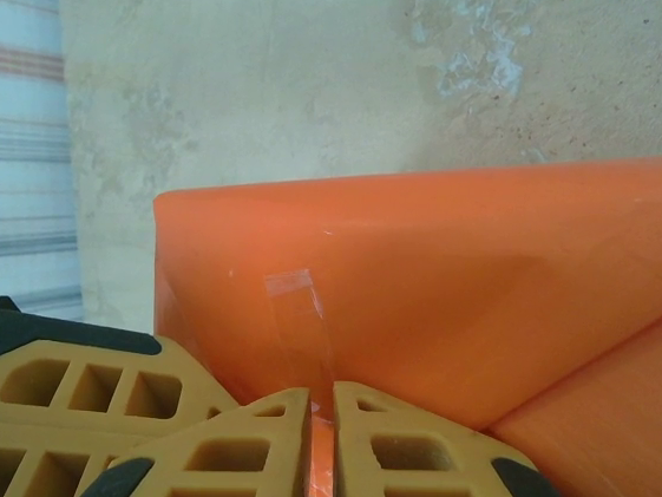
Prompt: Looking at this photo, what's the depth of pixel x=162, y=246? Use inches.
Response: 4.9

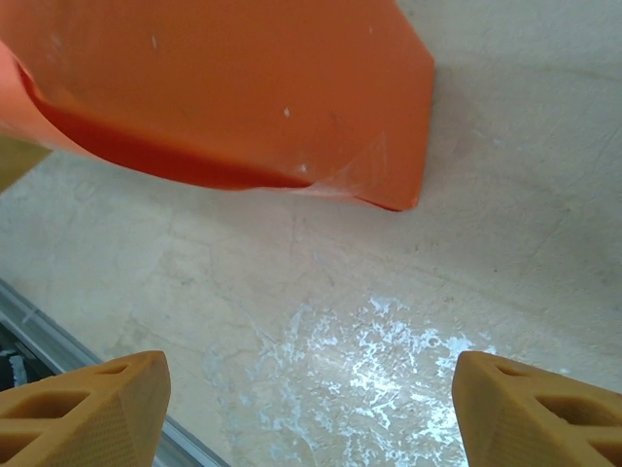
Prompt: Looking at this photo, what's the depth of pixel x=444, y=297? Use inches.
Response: 6.6

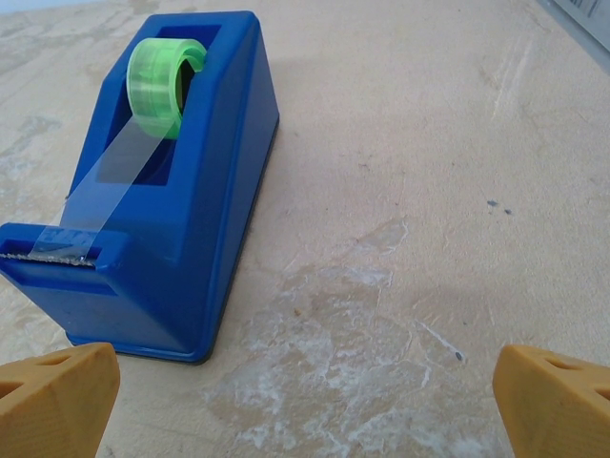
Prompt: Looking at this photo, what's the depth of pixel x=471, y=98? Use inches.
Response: 9.1

